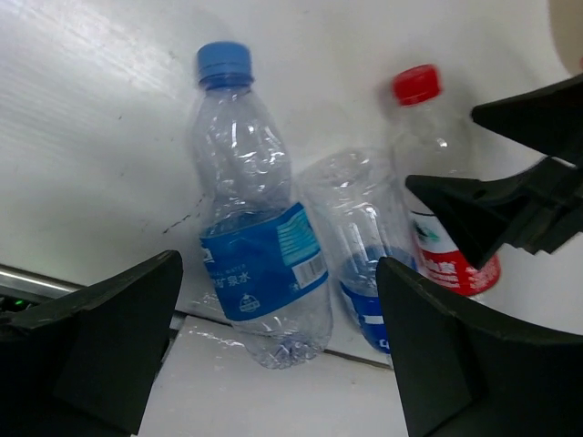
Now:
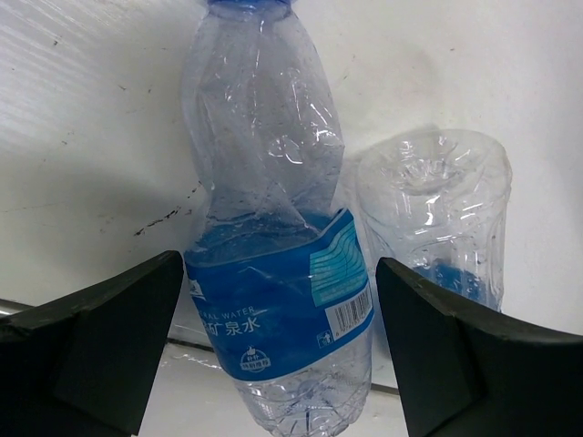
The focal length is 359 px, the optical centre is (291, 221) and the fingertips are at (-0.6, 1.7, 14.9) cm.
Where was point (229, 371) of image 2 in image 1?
[232, 317]
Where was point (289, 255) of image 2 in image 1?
[264, 226]
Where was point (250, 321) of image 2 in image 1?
[243, 275]
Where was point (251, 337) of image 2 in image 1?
[245, 286]
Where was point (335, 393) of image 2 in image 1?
[307, 331]
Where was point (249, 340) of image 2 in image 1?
[244, 288]
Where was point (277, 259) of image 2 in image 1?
[256, 230]
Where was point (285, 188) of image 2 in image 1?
[258, 188]
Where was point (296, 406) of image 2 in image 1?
[279, 338]
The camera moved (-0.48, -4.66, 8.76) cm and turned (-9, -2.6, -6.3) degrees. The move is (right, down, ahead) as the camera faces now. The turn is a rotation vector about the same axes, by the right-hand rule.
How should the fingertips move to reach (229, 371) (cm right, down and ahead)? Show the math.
Match in image 1: (232, 317)
Lens distortion: small
Without the rotation = (232, 317) rotated by (9, 2.6, 6.3) degrees = (243, 252)
Shift in y = 252 - 371 = -119 px
Pixels from centre = 252 - 221 = 31 px
Depth = (focal length × move down - pixels from centre × move ahead) / shift = (359 × (-4.66) - 31 × 8.76) / (-119) = (-1672.94 - 271.56) / (-119) = -1944.5 / (-119) = 16.3 cm
Right of the camera = (x - centre x) × depth / focal length = (229 - 291) × 16.3 / 359 = -2.8 cm
Down from the camera = (y - centre y) × depth / focal length = (371 - 221) × 16.3 / 359 = 6.8 cm
Offset = (right, down, depth) - fingertips = (-2.8, 6.8, 16.3) - (-0.6, 1.7, 14.9) = (-2.2, 5.1, 1.4) cm
Would closing now pinch that exact spot? no
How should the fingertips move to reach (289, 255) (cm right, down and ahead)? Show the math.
Match in image 1: (264, 226)
Lens distortion: small
Without the rotation = (264, 226) rotated by (9, 2.6, 6.3) degrees = (283, 167)
Shift in y = 167 - 255 = -88 px
Pixels from centre = 167 - 221 = -54 px
Depth = (focal length × move down - pixels from centre × move ahead) / shift = (359 × (-4.66) - (-54) × 8.76) / (-88) = (-1672.94 - (-473.04)) / (-88) = -1199.9 / (-88) = 13.6 cm
Right of the camera = (x - centre x) × depth / focal length = (289 - 291) × 13.6 / 359 = -0.1 cm
Down from the camera = (y - centre y) × depth / focal length = (255 - 221) × 13.6 / 359 = 1.3 cm
Offset = (right, down, depth) - fingertips = (-0.1, 1.3, 13.6) - (-0.6, 1.7, 14.9) = (0.5, -0.4, -1.3) cm
Would closing now pinch that exact spot? maybe
